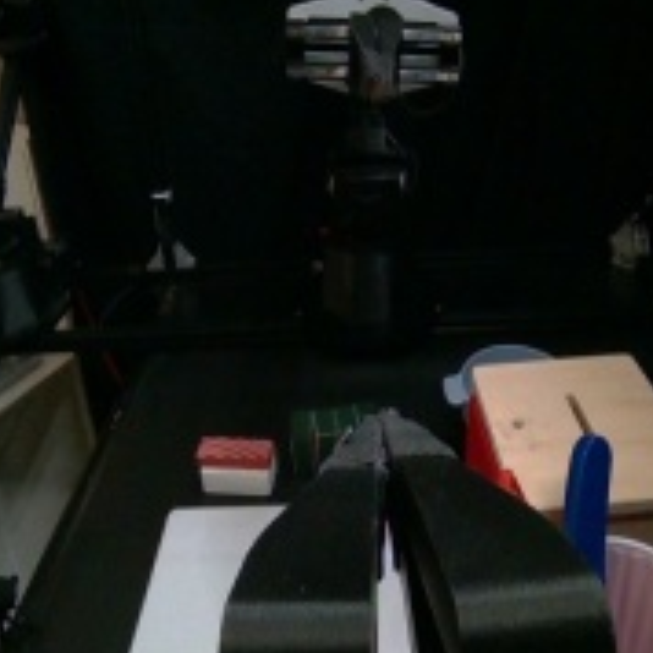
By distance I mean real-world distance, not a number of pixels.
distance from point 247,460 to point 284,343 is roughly 9.2in
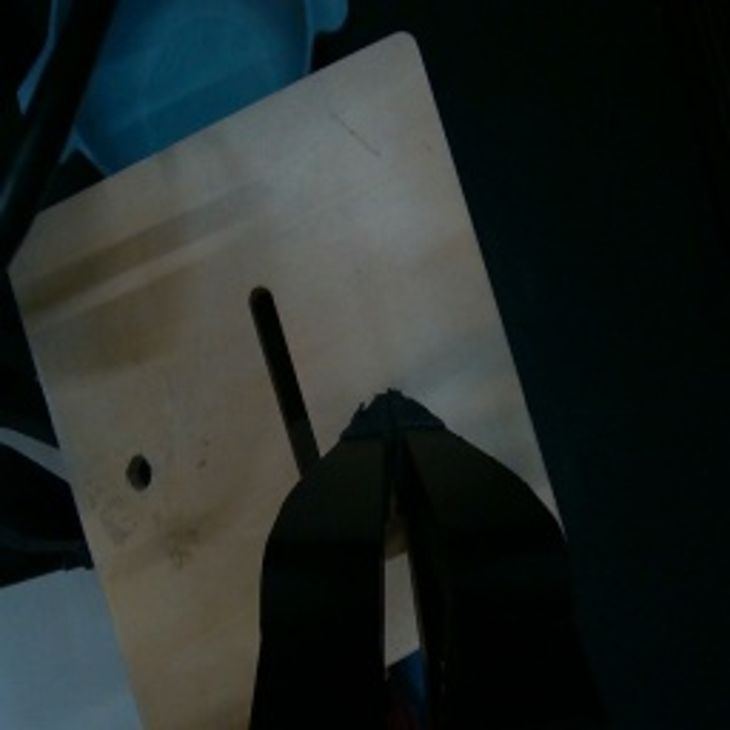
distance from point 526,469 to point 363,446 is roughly 2.6in
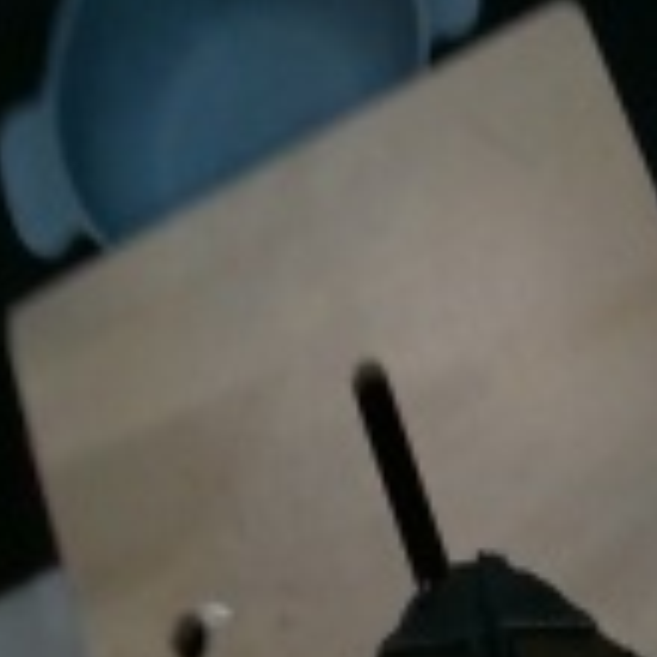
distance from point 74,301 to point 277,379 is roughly 2.3in
